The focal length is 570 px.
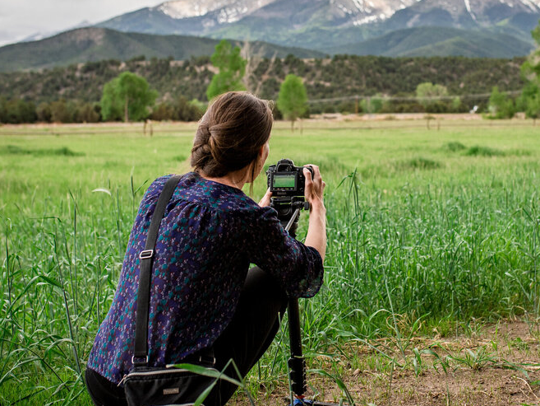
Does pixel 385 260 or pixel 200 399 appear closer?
pixel 200 399

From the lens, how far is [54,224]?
16.9 ft

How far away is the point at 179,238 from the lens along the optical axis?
2.19 m

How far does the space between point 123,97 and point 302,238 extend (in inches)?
2704

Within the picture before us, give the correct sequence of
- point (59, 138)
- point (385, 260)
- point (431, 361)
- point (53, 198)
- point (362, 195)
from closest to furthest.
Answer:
point (431, 361), point (385, 260), point (362, 195), point (53, 198), point (59, 138)

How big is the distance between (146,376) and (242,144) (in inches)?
35.9

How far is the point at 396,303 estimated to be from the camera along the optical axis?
4.36m

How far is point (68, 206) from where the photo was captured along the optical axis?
9.89 metres

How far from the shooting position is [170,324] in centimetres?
217

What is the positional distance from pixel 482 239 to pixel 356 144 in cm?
1900

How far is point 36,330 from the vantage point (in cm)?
389

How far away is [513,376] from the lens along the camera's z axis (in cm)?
325

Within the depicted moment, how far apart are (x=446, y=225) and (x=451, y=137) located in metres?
23.6

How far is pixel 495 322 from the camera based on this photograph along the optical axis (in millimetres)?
4238

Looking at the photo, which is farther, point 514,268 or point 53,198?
point 53,198

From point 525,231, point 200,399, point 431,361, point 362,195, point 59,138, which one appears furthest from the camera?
point 59,138

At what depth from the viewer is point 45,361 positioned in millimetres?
3683

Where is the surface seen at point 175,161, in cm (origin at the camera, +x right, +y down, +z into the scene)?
(-294, -133, 1885)

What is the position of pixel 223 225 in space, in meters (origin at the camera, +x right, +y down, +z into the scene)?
(-0.16, 0.08, 2.18)

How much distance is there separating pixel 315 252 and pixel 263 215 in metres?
0.32

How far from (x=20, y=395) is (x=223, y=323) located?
5.93 feet

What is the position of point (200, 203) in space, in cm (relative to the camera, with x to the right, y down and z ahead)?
(-25, 0, 220)
